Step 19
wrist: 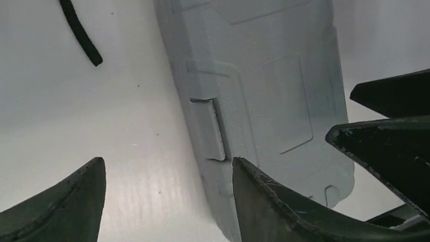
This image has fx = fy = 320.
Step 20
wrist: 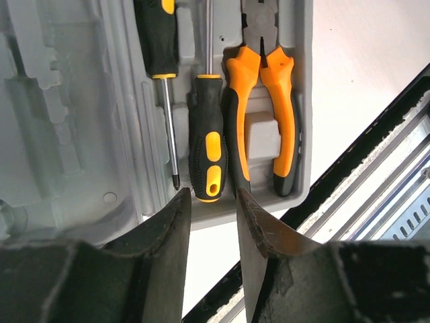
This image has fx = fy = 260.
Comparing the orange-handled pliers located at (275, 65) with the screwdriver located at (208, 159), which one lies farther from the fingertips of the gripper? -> orange-handled pliers
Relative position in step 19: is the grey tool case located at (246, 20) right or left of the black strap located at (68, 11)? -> right
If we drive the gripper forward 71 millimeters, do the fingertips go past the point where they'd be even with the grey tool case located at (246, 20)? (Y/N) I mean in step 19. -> N.
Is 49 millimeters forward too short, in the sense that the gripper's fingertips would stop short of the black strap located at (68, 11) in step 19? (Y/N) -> Y.
